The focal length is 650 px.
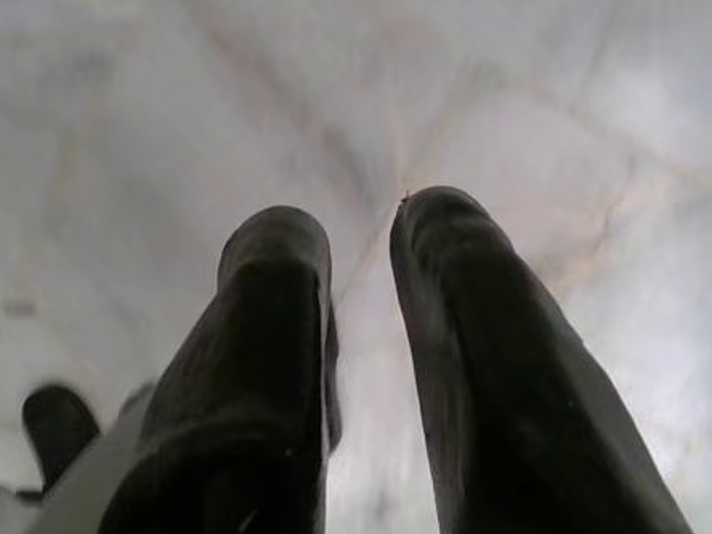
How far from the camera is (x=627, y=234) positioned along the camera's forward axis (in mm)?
621

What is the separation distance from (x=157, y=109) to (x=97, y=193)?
0.330ft

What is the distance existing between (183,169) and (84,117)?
0.109 metres

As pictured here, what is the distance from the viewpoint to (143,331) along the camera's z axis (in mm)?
632

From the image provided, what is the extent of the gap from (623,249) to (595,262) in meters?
0.029

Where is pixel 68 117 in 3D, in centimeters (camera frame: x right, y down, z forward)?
(-27.9, -14.5, 62.2)

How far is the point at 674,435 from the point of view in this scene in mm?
638

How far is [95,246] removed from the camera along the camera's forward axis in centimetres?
62.8

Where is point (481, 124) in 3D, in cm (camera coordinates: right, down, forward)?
(11.9, -13.6, 61.4)

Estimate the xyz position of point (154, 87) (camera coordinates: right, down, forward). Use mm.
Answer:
(-193, -173, 618)

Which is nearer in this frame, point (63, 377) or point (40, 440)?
point (40, 440)

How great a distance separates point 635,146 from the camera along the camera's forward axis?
614 mm

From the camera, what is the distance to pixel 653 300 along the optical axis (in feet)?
2.063

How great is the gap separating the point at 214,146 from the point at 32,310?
0.243 m

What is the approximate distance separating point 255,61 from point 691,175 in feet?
1.409

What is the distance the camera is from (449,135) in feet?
2.016

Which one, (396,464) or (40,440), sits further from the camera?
(396,464)

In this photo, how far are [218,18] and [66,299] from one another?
1.018 feet

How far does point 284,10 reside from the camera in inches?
24.06

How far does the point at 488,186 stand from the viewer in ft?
2.026
